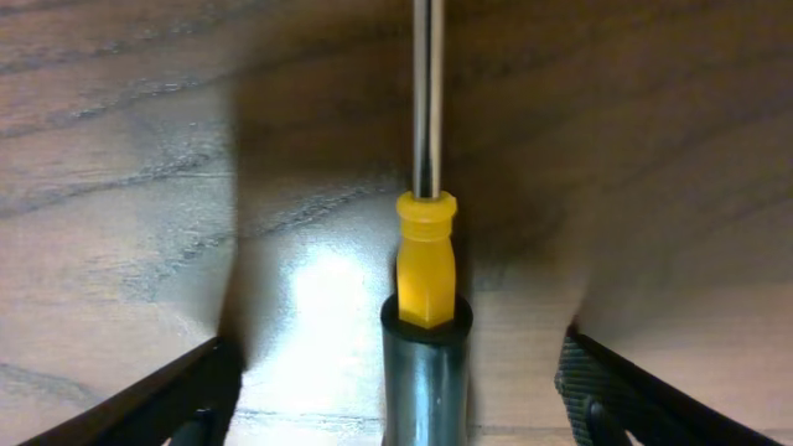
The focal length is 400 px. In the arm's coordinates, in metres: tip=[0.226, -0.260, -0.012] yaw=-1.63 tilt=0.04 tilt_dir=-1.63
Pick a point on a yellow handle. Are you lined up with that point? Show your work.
Yellow handle: pixel (425, 259)
Going straight down, the gripper lands at: (391, 368)
Gap right in the picture: about 0.005 m
Gap up in the picture: about 0.036 m
Picture right, in the arm's axes = (cos(yaw), sin(yaw)) = (cos(-1.63), sin(-1.63)) = (-0.059, -0.998)
Picture up, in the arm's axes = (-sin(yaw), cos(yaw)) = (0.998, -0.059)
Move = gap right * picture right + gap up * picture up = 0.005 * (-0.059, -0.998) + 0.036 * (0.998, -0.059) = (0.036, -0.007) m
New position = tip + move = (0.226, -0.260) + (0.036, -0.007) = (0.262, -0.267) m
Length of the move = sqrt(0.036^2 + (-0.007)^2) = 0.037 m
Lined up (within 0.02 m)? 0.037 >= 0.02, so no
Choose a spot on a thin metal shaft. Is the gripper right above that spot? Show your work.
Thin metal shaft: pixel (430, 97)
Going straight down, the gripper lands at: (391, 368)
Gap right in the picture: about 0.006 m
Gap up in the picture: about 0.061 m
Picture right, in the arm's axes = (cos(yaw), sin(yaw)) = (cos(-1.63), sin(-1.63)) = (-0.059, -0.998)
Picture up, in the arm's axes = (-sin(yaw), cos(yaw)) = (0.998, -0.059)
Move = gap right * picture right + gap up * picture up = 0.006 * (-0.059, -0.998) + 0.061 * (0.998, -0.059) = (0.061, -0.010) m
New position = tip + move = (0.226, -0.260) + (0.061, -0.010) = (0.287, -0.270) m
Length of the move = sqrt(0.061^2 + (-0.010)^2) = 0.062 m
Lined up (within 0.02 m)? 0.062 >= 0.02, so no
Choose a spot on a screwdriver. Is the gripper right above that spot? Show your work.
Screwdriver: pixel (425, 315)
Going straight down, the gripper lands at: (391, 368)
Gap right in the picture: about 0.006 m
Gap up in the picture: about 0.025 m
Picture right, in the arm's axes = (cos(yaw), sin(yaw)) = (cos(-1.63), sin(-1.63)) = (-0.059, -0.998)
Picture up, in the arm's axes = (-sin(yaw), cos(yaw)) = (0.998, -0.059)
Move = gap right * picture right + gap up * picture up = 0.006 * (-0.059, -0.998) + 0.025 * (0.998, -0.059) = (0.025, -0.007) m
New position = tip + move = (0.226, -0.260) + (0.025, -0.007) = (0.251, -0.267) m
Length of the move = sqrt(0.025^2 + (-0.007)^2) = 0.026 m
Lined up (within 0.02 m)? 0.026 >= 0.02, so no
